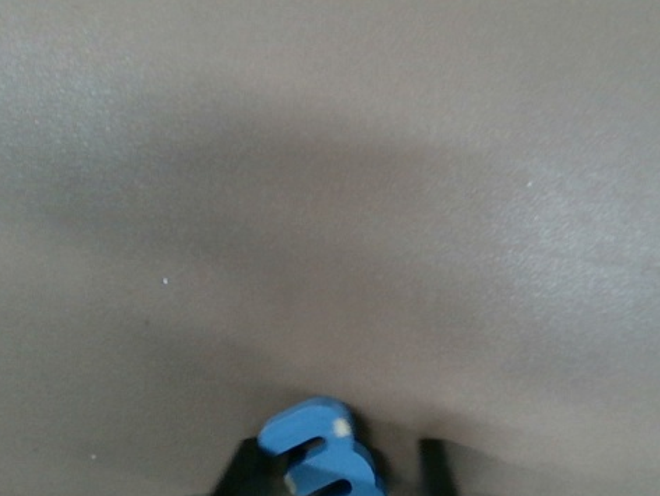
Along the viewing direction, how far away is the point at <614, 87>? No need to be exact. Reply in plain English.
Roughly 14cm from the viewpoint.
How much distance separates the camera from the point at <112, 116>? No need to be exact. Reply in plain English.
15cm.
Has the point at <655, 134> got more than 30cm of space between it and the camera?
no
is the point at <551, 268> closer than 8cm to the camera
no
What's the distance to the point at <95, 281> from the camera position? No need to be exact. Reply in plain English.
Around 16cm.
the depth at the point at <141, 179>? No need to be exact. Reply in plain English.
Around 15cm.
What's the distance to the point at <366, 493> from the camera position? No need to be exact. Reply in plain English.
Approximately 14cm.
